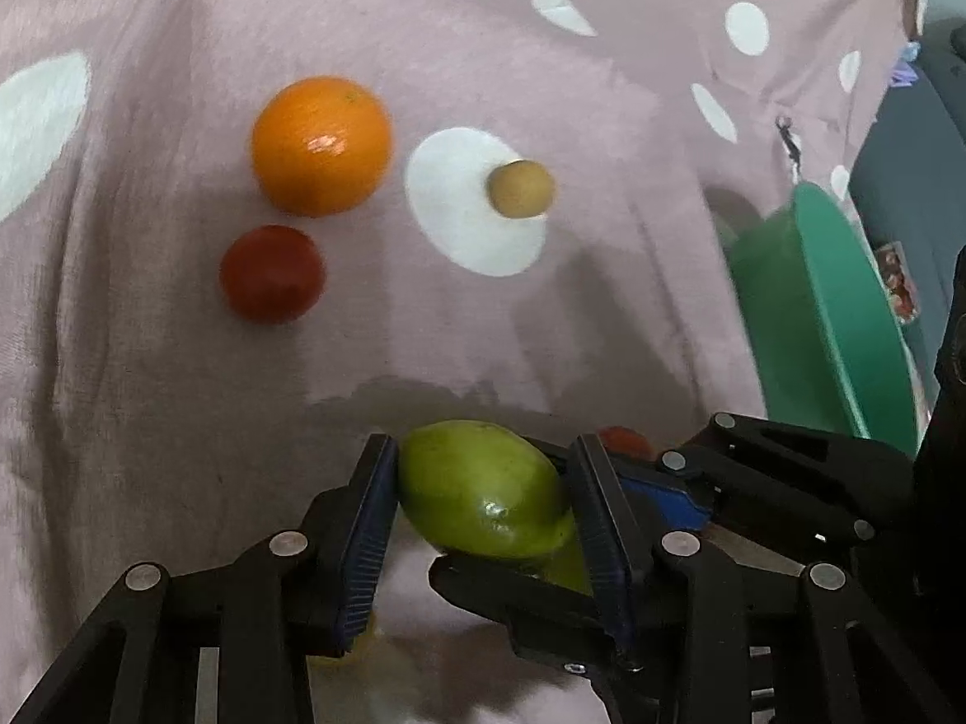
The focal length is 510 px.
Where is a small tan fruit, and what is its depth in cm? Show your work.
Position in the image: (521, 187)
Opposite edges: (486, 196), (555, 182)
Apparent size = √((555 - 486)² + (196 - 182)²) = 70 px
Real size ≈ 3.0 cm
Distance from the camera = focal length × real size / apparent size = 510 × 3.0 / 70 = 21.9 cm
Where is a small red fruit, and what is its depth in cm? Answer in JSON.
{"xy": [623, 437], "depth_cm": 17.8}
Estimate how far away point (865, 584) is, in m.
0.09
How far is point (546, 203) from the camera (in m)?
0.21
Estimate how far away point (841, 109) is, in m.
0.54
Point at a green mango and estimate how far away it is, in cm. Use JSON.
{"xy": [481, 488], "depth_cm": 10.4}
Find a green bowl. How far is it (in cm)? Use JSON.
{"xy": [845, 314], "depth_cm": 33.4}
